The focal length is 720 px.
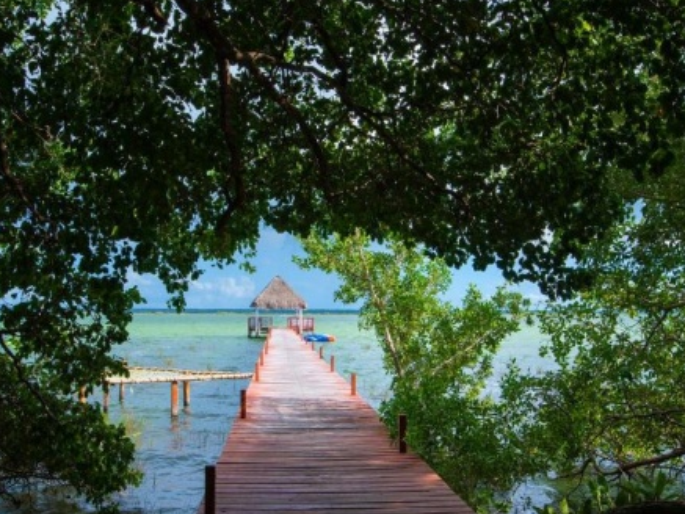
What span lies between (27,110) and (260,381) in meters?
12.7

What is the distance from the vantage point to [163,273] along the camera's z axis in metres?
7.25

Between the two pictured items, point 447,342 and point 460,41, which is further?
point 447,342

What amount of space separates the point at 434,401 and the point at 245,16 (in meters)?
7.11

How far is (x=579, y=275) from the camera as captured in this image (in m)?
6.12

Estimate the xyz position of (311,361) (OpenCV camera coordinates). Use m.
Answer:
(-1.04, 3.44, 23.81)

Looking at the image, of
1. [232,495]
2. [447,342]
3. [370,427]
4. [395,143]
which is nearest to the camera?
[395,143]

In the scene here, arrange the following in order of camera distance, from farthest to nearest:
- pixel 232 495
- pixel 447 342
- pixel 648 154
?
pixel 447 342, pixel 232 495, pixel 648 154

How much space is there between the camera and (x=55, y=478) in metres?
7.25

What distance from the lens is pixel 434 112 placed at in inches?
249

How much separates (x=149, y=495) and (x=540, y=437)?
26.2 ft

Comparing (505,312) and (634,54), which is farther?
(505,312)

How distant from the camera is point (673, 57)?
4.82m

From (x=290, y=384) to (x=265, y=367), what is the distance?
14.1 feet

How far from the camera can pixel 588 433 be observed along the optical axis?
11.0m

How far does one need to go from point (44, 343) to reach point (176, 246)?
6.32 feet

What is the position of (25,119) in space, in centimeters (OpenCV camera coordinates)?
(-257, -111, 581)

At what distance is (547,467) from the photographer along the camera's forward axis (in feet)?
36.8

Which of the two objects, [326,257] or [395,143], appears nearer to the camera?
[395,143]

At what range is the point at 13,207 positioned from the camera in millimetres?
5871

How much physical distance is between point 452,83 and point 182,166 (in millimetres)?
2277

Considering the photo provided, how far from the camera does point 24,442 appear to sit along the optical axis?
22.1ft

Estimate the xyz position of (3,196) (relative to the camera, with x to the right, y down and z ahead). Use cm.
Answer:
(-288, -51, 609)
